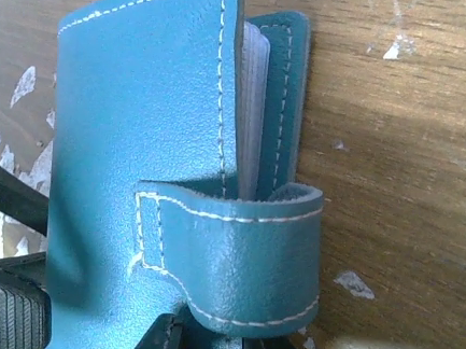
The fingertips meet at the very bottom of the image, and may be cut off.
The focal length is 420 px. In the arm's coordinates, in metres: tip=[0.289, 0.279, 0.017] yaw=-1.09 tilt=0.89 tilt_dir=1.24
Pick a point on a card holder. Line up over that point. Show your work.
Card holder: at (155, 236)
Spot straight below the gripper: (215, 337)
Offset right in the image ~ -0.005 m
Offset up in the image ~ 0.023 m
Image right, in the arm's axes = (cos(yaw), sin(yaw)) = (cos(-1.09), sin(-1.09)) = (0.462, -0.887)
Image up, in the arm's axes = (-sin(yaw), cos(yaw)) = (0.887, 0.462)
Move = offset right * image right + offset up * image up = -0.005 * (0.462, -0.887) + 0.023 * (0.887, 0.462) = (0.018, 0.015) m
New position = tip + move = (0.289, 0.279) + (0.018, 0.015) = (0.307, 0.294) m
Length of the move = sqrt(0.018**2 + 0.015**2) = 0.023 m
Lined up before moving (within 0.02 m)? 0.023 >= 0.02, so no
